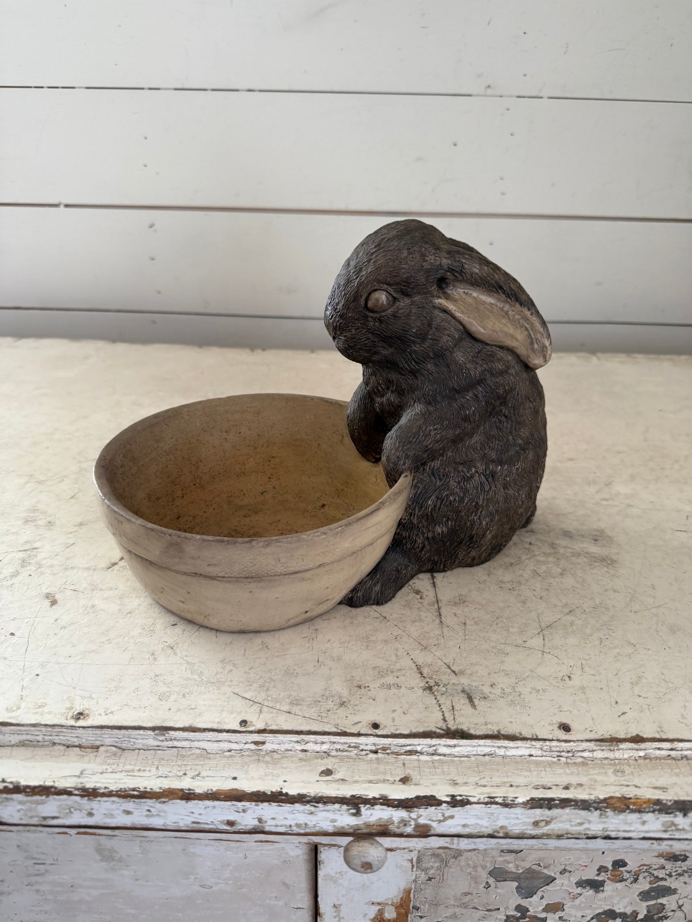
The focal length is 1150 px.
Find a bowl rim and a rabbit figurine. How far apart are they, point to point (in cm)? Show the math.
Bowl rim: pixel (223, 540), depth ≈ 66.5 cm
Rabbit figurine: pixel (441, 394), depth ≈ 74.8 cm
Difference in the image plane ≈ 16.0 cm
Depth difference = 74.8 - 66.5 = 8.3 cm
Total distance = √(difference in the image plane² + depth difference²) = √(16.0² + 8.3²) = 18.0 cm
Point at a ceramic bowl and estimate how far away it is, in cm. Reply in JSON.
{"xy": [246, 507], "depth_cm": 86.6}
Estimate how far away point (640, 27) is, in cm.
114.5
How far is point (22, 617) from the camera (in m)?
0.76
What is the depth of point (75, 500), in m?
0.90
